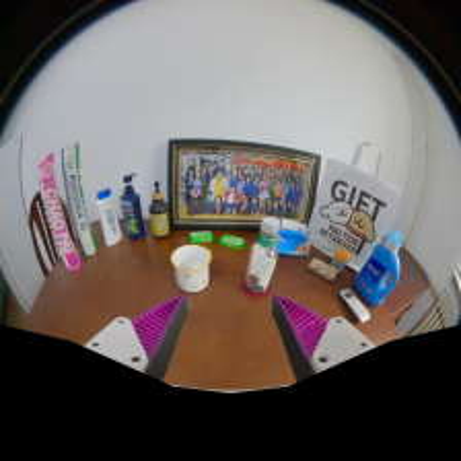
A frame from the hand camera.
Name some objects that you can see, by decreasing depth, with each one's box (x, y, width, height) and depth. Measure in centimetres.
framed group photo: [169, 140, 152, 88], 65.2 cm
green small packet: [189, 230, 25, 13], 63.4 cm
green small packet: [220, 235, 25, 14], 61.8 cm
blue tissue pack: [278, 228, 33, 29], 60.2 cm
dark blue pump bottle: [121, 173, 25, 66], 52.1 cm
white gift bag: [309, 142, 92, 130], 50.2 cm
white paper cup: [171, 245, 41, 47], 47.5 cm
white remote control: [340, 288, 30, 35], 38.1 cm

